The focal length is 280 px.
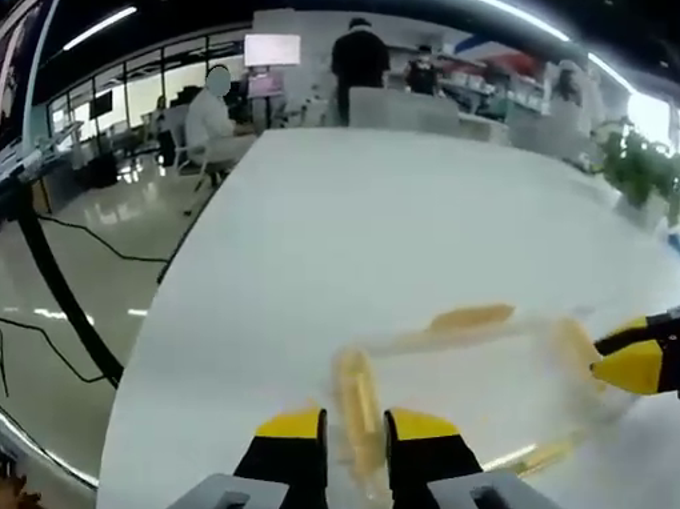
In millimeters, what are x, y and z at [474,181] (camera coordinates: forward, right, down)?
(534, 278, -157)

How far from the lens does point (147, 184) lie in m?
3.00

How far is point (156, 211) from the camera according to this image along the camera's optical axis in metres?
2.40

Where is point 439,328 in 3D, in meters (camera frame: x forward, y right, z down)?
(0.208, 0.078, 0.058)

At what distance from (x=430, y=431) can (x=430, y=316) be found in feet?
0.49

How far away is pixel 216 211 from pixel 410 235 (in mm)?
280

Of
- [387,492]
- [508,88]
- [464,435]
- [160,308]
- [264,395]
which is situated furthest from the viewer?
[508,88]

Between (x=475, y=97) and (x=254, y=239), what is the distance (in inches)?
187.40

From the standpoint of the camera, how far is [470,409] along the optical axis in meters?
0.15

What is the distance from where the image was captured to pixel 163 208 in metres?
2.42

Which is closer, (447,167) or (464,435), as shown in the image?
(464,435)

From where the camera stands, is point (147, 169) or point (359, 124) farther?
point (147, 169)

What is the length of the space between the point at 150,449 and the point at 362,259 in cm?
25.2

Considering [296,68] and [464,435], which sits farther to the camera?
[296,68]

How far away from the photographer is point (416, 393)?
0.16m

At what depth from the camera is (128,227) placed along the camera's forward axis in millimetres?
2136

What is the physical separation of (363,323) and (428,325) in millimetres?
52

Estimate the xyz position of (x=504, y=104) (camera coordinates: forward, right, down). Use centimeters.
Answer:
(348.1, 255.0, -245.5)

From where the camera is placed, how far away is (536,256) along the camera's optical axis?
301mm

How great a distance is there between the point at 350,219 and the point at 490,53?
507.8cm

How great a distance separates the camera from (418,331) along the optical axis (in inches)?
8.10

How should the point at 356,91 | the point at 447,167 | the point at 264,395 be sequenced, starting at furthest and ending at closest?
the point at 356,91 > the point at 447,167 > the point at 264,395

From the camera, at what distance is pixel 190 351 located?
0.611ft
